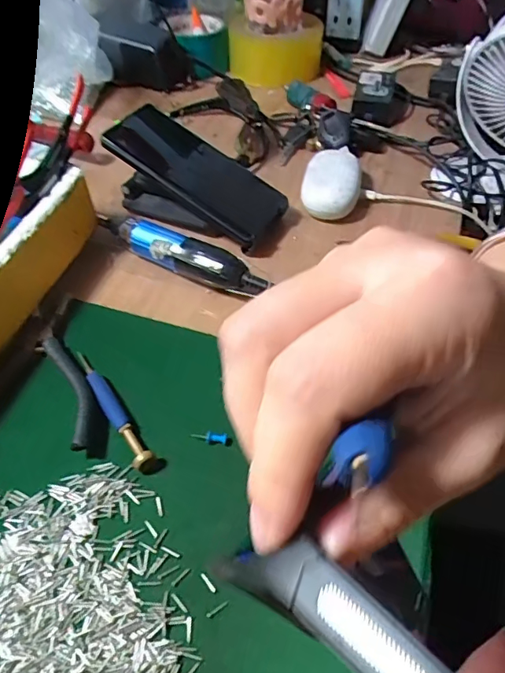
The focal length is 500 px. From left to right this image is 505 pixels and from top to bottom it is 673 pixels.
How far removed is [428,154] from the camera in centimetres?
54.9

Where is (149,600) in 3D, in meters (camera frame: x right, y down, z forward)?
(-0.055, 0.141, 0.266)

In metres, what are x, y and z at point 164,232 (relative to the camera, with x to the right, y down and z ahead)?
(-0.076, -0.090, 0.429)

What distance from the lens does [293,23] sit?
669mm

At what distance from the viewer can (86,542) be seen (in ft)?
0.939

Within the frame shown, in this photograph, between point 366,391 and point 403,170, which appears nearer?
point 366,391

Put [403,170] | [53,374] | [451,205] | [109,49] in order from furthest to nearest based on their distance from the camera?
1. [109,49]
2. [403,170]
3. [451,205]
4. [53,374]

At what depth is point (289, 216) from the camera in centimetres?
47.3

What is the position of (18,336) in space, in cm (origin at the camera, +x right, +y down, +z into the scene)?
(-18.0, 0.0, 38.4)

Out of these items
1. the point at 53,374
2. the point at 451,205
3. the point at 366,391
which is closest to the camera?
the point at 366,391

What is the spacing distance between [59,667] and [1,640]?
0.115 ft

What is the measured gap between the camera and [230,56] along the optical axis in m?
0.713

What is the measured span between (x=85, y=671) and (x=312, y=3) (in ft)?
2.784

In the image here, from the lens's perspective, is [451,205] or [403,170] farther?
[403,170]

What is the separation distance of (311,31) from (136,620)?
72.1cm

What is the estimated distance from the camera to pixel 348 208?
0.468 m

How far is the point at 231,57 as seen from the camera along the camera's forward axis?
715 millimetres

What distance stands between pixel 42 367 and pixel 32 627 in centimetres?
16.8

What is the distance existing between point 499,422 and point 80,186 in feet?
1.307

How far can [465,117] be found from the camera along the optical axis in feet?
1.710

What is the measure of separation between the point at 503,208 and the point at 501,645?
42.1cm

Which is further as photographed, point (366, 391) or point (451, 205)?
point (451, 205)

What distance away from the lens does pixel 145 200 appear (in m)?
0.495
